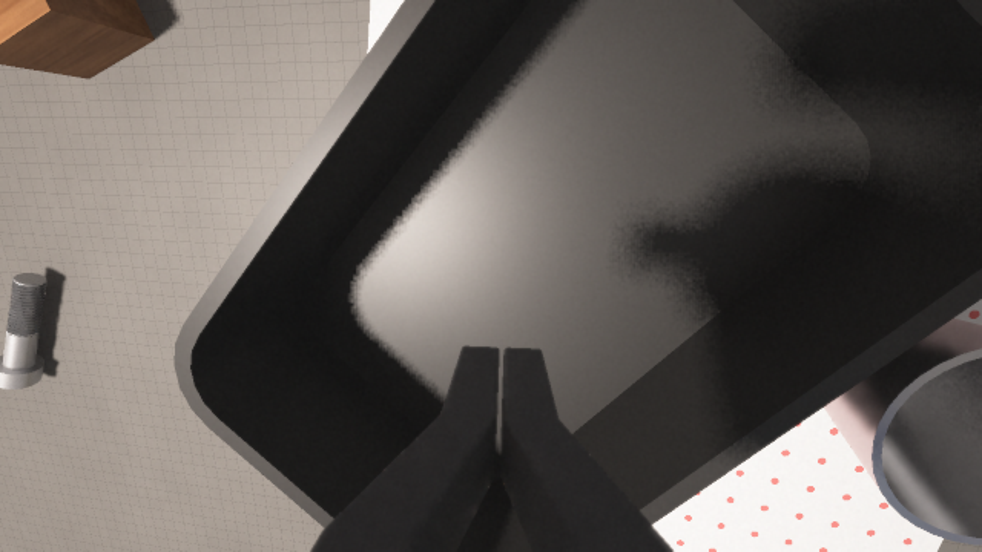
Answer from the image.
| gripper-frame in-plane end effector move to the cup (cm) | right 18.4 / down 7.1 |
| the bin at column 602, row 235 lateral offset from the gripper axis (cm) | right 4.9 |
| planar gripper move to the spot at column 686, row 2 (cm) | right 7.8 / up 9.9 |
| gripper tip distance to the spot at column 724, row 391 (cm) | 11.3 |
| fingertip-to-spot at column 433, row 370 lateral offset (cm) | left 4.1 |
